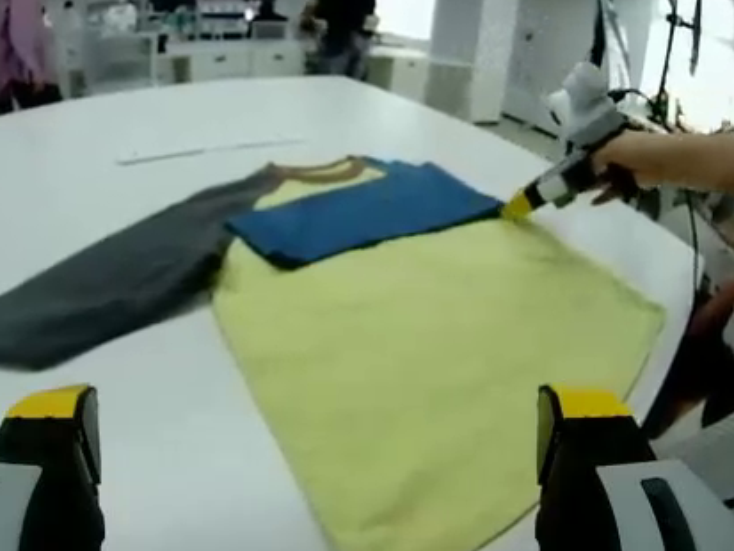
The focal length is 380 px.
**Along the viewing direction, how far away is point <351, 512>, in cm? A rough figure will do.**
Roughly 16 centimeters.

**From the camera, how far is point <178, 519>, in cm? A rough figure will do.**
13 centimeters.

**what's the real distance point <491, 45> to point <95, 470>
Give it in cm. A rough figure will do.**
467 centimeters or so.

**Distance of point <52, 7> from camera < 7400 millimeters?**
Yes

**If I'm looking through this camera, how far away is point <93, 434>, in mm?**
Somewhere near 79 millimeters.

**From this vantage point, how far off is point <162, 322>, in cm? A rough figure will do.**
Approximately 23 centimeters.

